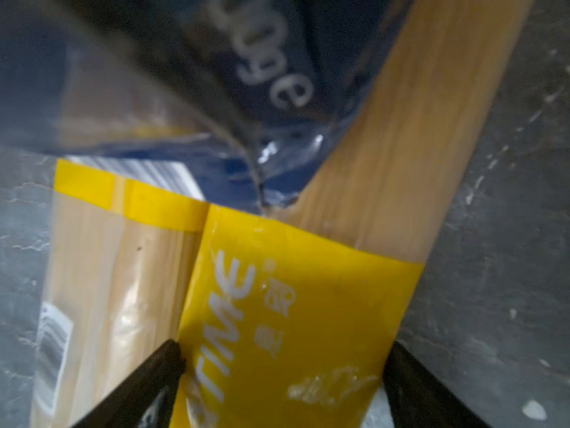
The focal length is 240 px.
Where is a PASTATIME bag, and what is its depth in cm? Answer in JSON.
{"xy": [289, 296], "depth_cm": 7.1}
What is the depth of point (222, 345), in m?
0.077
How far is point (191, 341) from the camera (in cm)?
8.3
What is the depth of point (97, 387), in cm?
9.5
